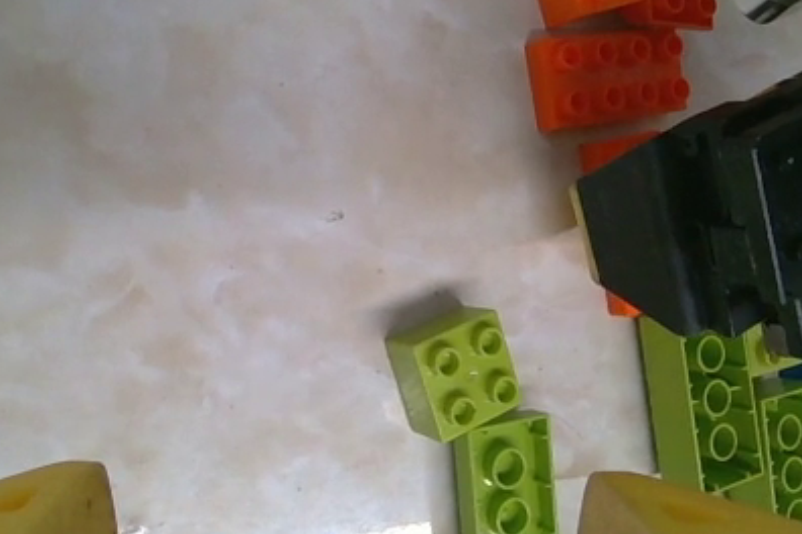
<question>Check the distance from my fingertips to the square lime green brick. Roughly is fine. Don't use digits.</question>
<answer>six inches</answer>
